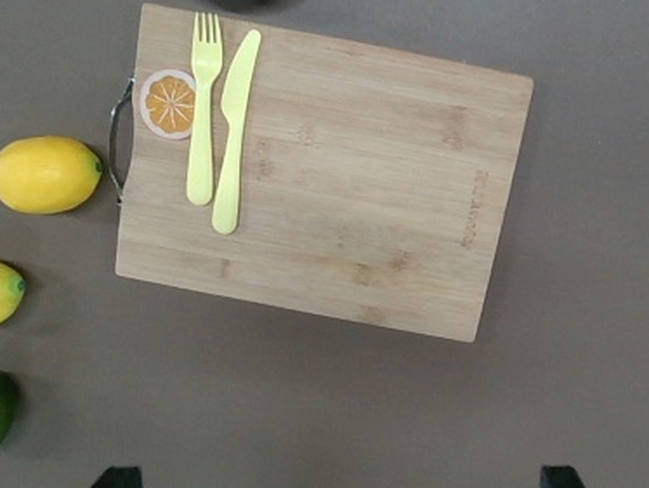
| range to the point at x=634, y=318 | 0.588 metres. |
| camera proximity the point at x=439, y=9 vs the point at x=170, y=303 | The point at x=439, y=9. |
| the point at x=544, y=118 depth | 0.557 metres. |
